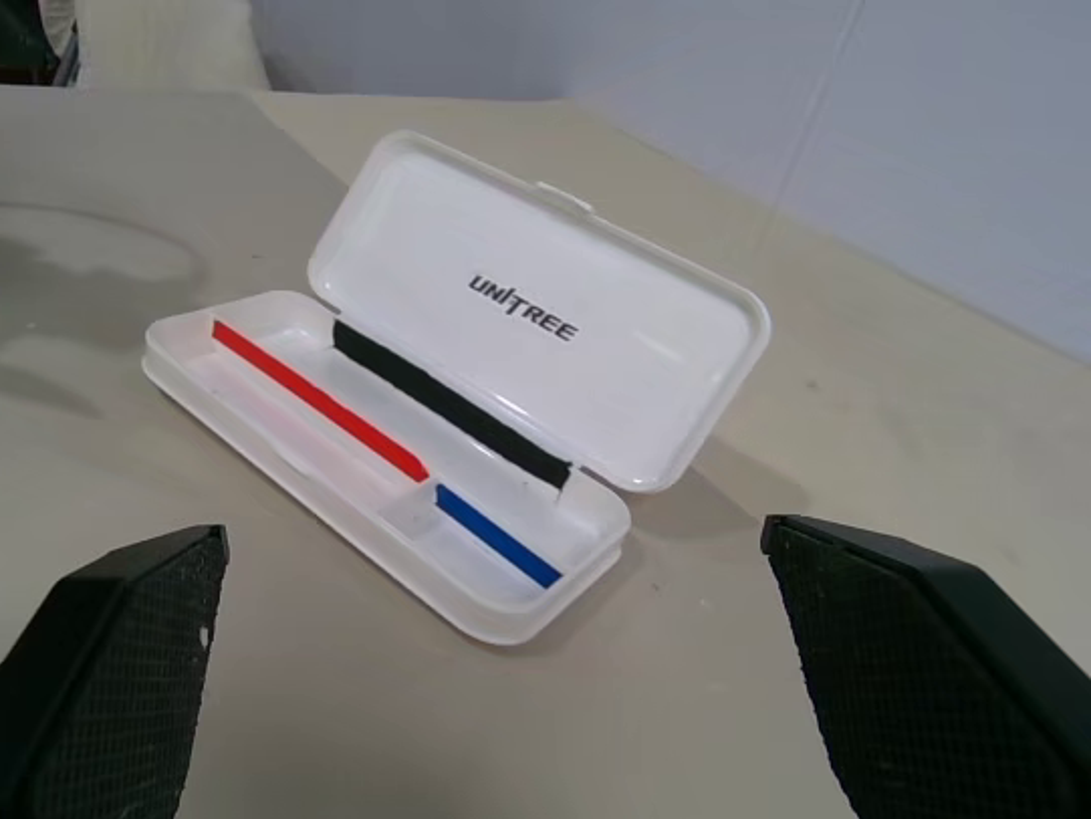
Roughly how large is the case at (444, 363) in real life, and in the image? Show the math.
Physical size ≈ 16.2 cm
Endpoints: (324, 518), (573, 198)
Size in the image = √((573 − 324)² + (518 − 198)²) = 405 px
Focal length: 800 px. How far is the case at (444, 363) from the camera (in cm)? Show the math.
Distance = focal length × physical size / size in the image = 800 × 16.2 / 405 = 32.0 cm
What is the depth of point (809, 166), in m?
0.677
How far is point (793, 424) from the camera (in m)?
0.398
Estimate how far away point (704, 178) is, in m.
0.740
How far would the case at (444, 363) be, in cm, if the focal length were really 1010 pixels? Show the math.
Distance = focal length × physical size / size in the image = 1010 × 16.2 / 405 = 40.4 cm
